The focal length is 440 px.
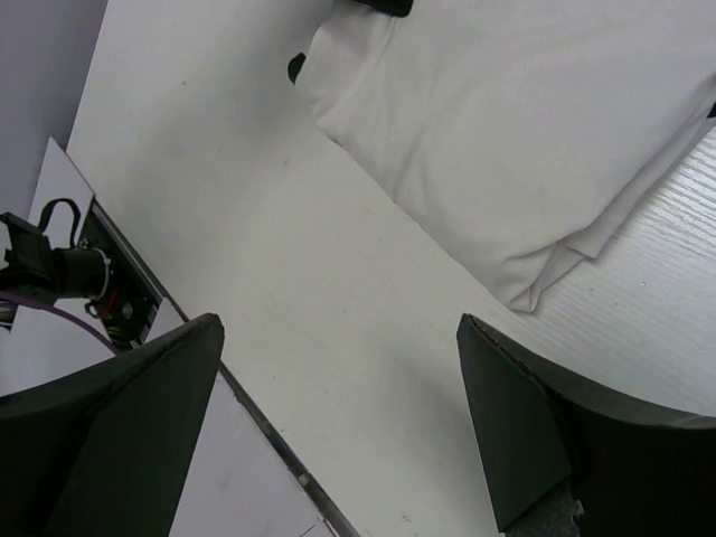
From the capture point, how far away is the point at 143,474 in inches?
3.76

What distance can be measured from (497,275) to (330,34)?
9.62 inches

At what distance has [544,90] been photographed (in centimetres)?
26.0

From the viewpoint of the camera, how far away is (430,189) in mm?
304

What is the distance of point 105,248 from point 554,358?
550 mm

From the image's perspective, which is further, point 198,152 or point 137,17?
point 137,17

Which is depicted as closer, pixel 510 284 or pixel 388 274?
pixel 510 284

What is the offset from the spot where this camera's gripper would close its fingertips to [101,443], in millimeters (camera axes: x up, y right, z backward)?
(-14, -41, 70)

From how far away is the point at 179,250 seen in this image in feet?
1.588

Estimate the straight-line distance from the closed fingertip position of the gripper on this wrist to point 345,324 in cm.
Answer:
19.7

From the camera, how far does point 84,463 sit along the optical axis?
0.075 meters

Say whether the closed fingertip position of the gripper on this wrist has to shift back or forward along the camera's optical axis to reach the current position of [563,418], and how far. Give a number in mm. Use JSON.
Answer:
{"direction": "back", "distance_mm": 74}

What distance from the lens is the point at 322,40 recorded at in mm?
366

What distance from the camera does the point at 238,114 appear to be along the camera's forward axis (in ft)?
1.407

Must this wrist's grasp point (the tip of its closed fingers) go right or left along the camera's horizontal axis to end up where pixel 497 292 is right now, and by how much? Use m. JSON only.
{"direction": "right", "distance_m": 0.093}

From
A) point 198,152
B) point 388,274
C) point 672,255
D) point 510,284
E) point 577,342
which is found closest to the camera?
point 672,255

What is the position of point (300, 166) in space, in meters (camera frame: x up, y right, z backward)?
(0.094, -0.050, -0.378)

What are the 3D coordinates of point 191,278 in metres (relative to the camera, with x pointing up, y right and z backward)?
(-0.003, -0.179, -0.470)

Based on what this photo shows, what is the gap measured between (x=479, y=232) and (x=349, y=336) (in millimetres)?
128

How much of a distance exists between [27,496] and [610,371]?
0.836ft

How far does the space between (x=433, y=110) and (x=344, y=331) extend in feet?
0.579

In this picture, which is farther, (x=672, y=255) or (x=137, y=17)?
(x=137, y=17)

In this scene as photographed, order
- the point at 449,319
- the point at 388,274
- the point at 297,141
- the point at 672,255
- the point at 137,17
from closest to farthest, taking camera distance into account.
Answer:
the point at 672,255 < the point at 449,319 < the point at 388,274 < the point at 297,141 < the point at 137,17

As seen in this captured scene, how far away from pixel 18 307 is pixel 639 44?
95.3 centimetres

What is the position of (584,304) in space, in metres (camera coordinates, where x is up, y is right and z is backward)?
(-0.017, 0.127, -0.245)

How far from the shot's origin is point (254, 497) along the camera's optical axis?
1.301 feet

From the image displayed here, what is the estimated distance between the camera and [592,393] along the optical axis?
0.270ft
